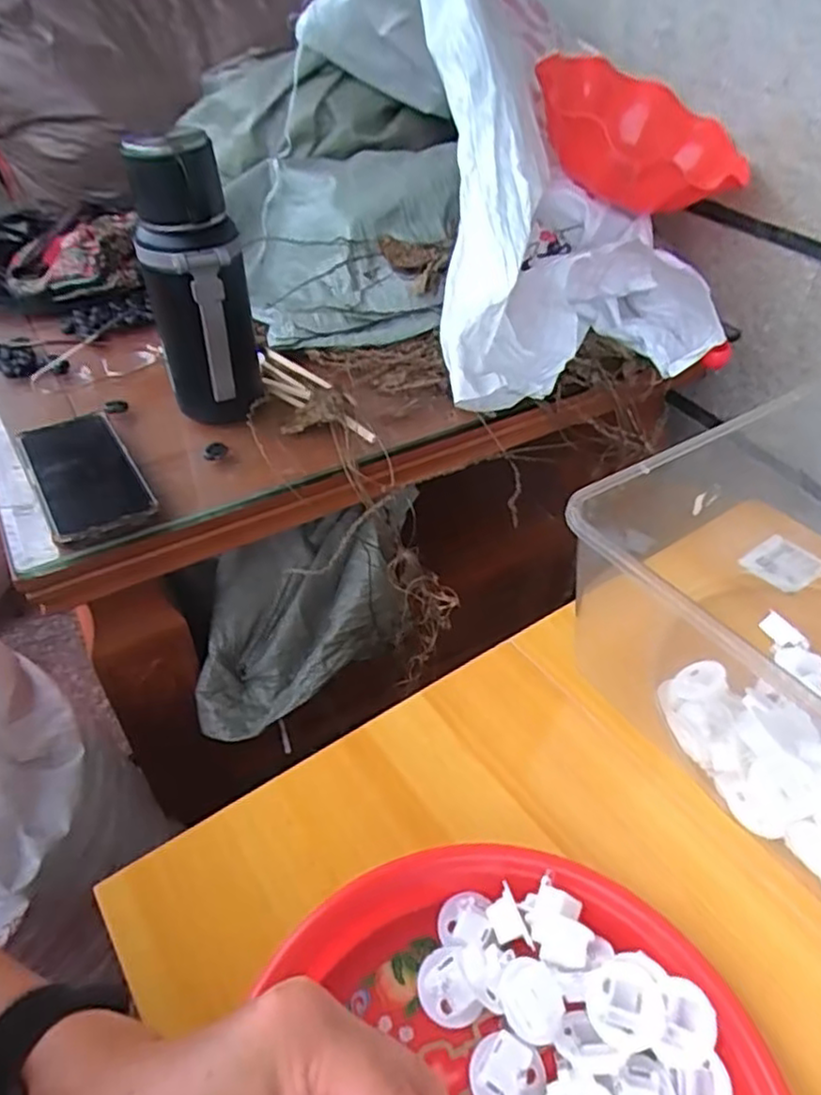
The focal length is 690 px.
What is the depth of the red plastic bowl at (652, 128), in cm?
73.7
